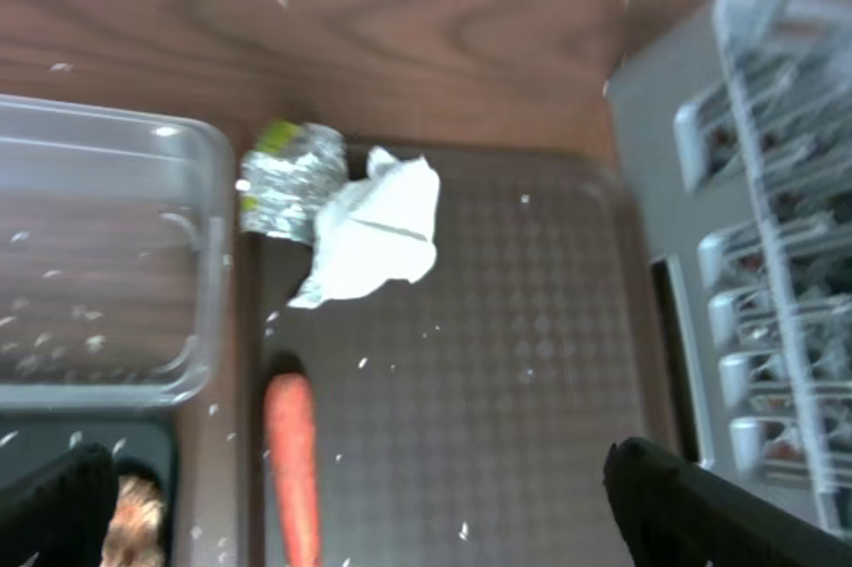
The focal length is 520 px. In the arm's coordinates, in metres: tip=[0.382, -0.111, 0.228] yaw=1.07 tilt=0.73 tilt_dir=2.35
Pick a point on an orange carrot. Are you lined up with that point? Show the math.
Orange carrot: pixel (290, 428)
Spot straight below the gripper: (269, 427)
Error right in the image ~ 0.012 m
Error up in the image ~ 0.000 m
Image right, in the arm's axes = (cos(yaw), sin(yaw)) = (cos(1.07), sin(1.07)) = (0.480, 0.877)
Image up, in the arm's axes = (-sin(yaw), cos(yaw)) = (-0.877, 0.480)
Move = error right * image right + error up * image up = 0.012 * (0.480, 0.877) + 0.000 * (-0.877, 0.480) = (0.006, 0.011) m
Goal = tip + move = (0.382, -0.111) + (0.006, 0.011) = (0.388, -0.100) m
Distance to move = sqrt(0.006**2 + 0.011**2) = 0.013 m
Lined up (within 0.02 m)? 0.013 < 0.02, so yes
